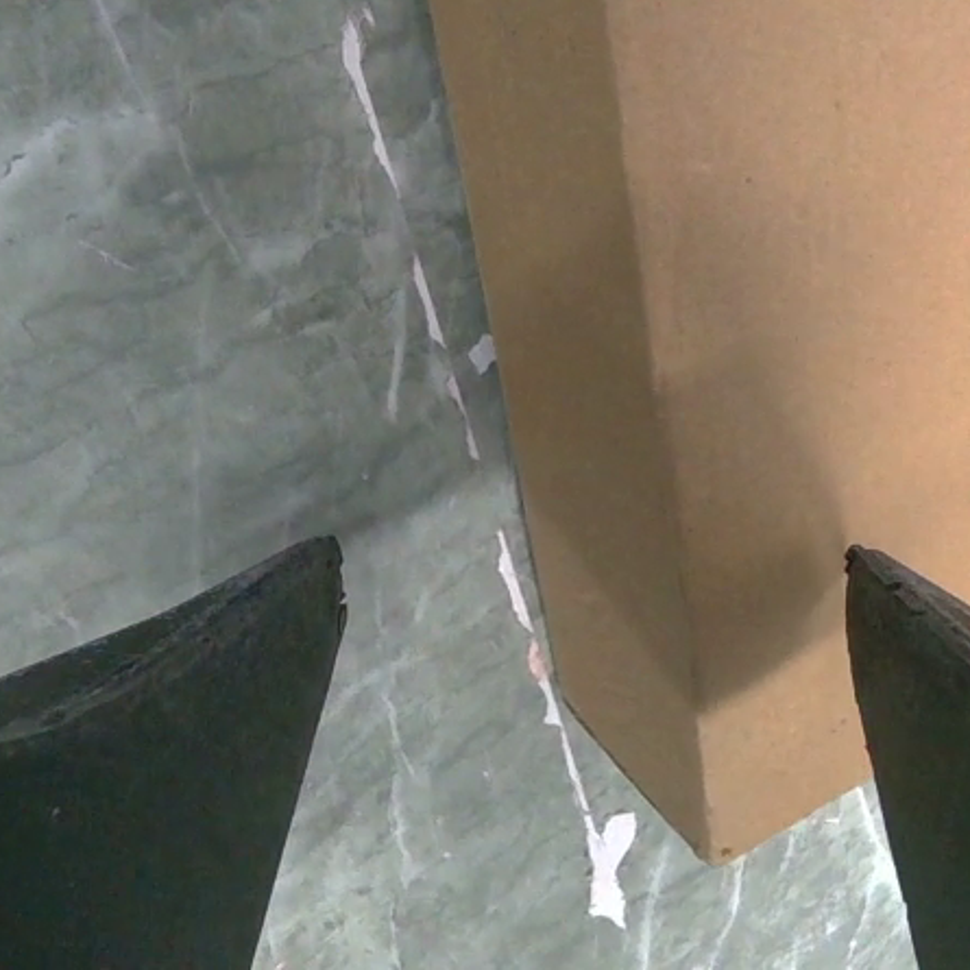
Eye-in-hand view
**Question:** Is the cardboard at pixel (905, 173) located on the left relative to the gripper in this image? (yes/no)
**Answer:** No

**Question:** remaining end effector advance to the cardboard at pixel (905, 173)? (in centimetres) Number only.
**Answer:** 4.5

